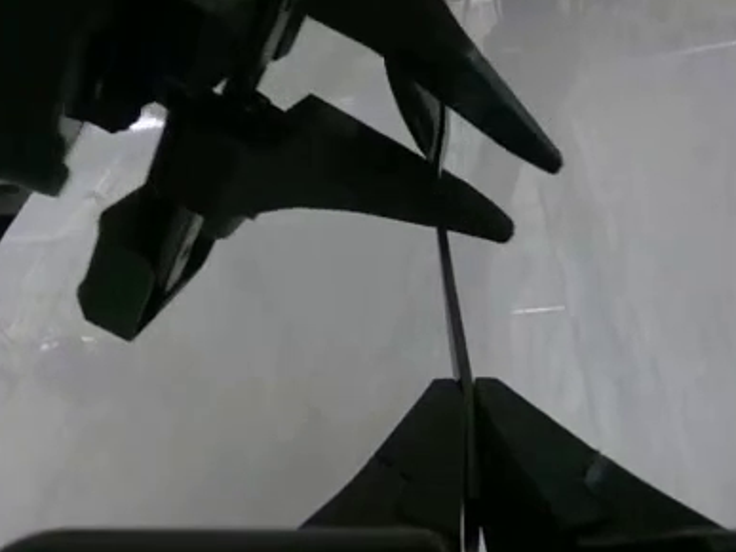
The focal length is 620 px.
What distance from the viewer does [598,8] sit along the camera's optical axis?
1.418 ft

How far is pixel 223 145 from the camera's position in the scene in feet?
0.471

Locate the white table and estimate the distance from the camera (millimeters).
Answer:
(704, 198), 282 millimeters

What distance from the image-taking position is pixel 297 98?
42.6 cm

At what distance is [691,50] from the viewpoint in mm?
372

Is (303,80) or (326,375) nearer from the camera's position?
(326,375)

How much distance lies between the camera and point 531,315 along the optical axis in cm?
25.6

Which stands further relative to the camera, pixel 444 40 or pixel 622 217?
pixel 622 217

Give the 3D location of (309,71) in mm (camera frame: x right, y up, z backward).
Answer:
(-42, 147, -452)

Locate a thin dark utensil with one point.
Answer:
(453, 339)

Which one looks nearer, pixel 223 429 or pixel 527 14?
pixel 223 429

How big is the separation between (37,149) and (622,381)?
0.201 metres

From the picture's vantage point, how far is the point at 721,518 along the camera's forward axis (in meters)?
0.184

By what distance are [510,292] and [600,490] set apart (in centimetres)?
20.8

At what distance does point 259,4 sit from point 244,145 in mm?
31

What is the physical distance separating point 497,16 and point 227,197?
369mm

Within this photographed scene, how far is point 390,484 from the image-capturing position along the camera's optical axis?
6.6 centimetres

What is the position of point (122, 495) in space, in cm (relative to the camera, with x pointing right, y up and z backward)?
(-9.3, -8.4, -23.7)

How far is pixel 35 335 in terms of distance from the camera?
31.1cm
